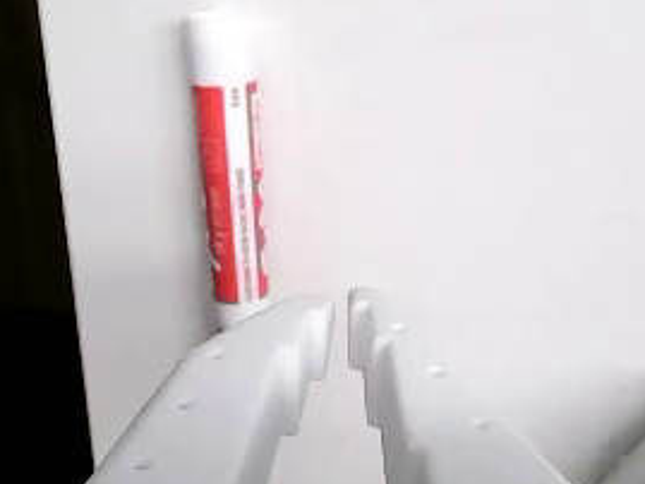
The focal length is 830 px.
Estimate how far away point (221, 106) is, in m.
0.209
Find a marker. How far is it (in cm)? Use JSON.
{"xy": [226, 166], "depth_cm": 21.3}
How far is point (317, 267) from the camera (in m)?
0.238
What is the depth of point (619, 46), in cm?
20.6
